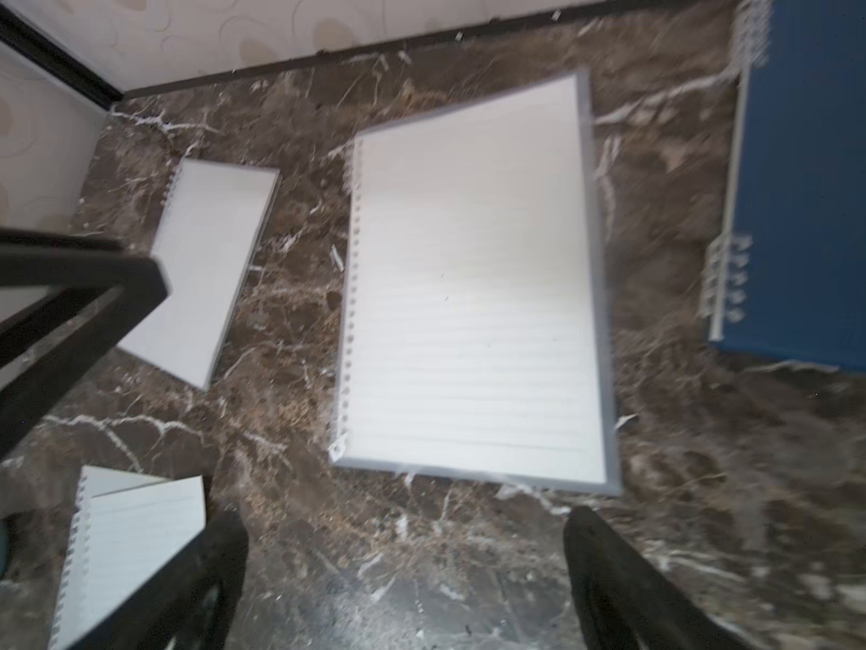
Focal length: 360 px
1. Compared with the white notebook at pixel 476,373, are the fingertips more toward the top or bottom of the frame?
The fingertips are nearer the bottom of the frame than the white notebook at pixel 476,373.
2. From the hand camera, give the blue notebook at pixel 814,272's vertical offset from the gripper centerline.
Aligning the fingers with the blue notebook at pixel 814,272, as seen in the wrist camera, takes a vertical move of 0.027 metres up.
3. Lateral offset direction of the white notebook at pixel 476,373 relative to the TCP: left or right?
With the gripper as reference, the white notebook at pixel 476,373 sits to the right.
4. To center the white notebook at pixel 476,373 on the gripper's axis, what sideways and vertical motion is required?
To center the white notebook at pixel 476,373 on the tool axis, the gripper moves 0.048 metres right and 0.052 metres down.
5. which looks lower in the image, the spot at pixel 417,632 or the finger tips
In the image, the spot at pixel 417,632 appears lower than the finger tips.
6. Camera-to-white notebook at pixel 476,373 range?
The white notebook at pixel 476,373 is at a depth of 0.248 metres.
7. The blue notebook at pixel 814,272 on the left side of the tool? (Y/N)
N
